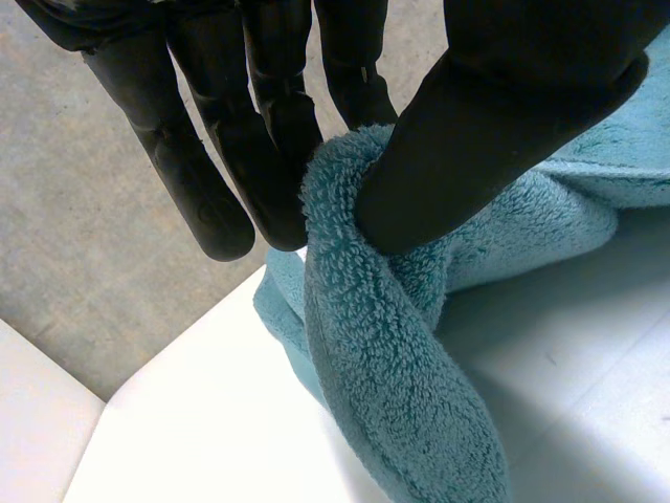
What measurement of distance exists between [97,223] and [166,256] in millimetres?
105

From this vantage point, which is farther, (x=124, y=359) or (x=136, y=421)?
(x=124, y=359)

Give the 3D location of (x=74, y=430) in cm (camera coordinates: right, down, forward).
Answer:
(-33.8, 22.6, 52.6)

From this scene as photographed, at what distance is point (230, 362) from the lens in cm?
45.5

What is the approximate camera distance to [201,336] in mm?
582

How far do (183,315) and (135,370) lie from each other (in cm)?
11.4

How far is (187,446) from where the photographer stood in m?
0.371

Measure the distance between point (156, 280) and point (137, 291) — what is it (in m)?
0.033

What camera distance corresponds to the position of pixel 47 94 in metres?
0.544

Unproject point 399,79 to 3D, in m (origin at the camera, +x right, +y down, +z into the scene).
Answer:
(0.105, -0.292, 0.680)

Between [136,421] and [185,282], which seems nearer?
[136,421]

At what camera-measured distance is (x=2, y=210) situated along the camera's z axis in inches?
21.84

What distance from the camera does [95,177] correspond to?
0.579 m

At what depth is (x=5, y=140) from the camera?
540mm

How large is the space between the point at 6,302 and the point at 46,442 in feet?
0.735

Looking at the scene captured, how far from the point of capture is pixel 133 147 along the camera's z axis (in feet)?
1.921

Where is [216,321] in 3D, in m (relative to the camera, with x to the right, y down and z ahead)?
(-0.174, 0.096, 0.595)

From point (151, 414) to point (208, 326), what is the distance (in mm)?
148

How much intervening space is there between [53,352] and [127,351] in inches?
3.92

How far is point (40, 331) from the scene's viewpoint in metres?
0.598
